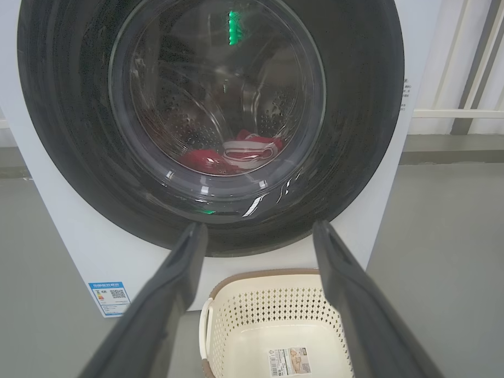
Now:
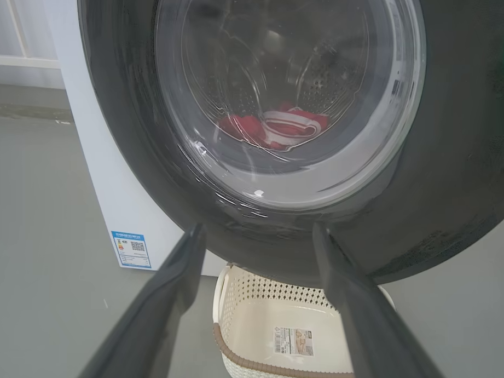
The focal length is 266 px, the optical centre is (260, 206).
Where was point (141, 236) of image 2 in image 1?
[120, 283]
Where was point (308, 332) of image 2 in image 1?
[303, 349]
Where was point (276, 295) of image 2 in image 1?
[265, 317]
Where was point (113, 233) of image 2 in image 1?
[90, 285]
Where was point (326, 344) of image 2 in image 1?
[321, 358]
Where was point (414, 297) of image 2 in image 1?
[400, 294]
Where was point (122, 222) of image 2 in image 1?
[98, 272]
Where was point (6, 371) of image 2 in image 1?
out of view
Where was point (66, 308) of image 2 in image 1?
[52, 371]
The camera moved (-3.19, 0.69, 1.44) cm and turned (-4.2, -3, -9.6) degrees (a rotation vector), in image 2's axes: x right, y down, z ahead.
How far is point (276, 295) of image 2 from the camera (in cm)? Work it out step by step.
Match in image 1: (265, 317)
Lens distortion: small
Without the rotation = (265, 317) rotated by (4.2, 3, 9.6) degrees = (262, 295)
Disparity in x = 262 - 276 = -14 px
Pixels from centre = 262 - 260 = 2 px
Depth = (focal length × move right - pixels from centre × move ahead) / disparity = (266 × (-3.19) - 2 × 1.44) / (-14) = (-848.54 - 2.88) / (-14) = -851.42 / (-14) = 60.8 cm
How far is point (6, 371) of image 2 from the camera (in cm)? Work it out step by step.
Match in image 1: out of view, so can't triangulate
Depth ≈ 45.1 cm
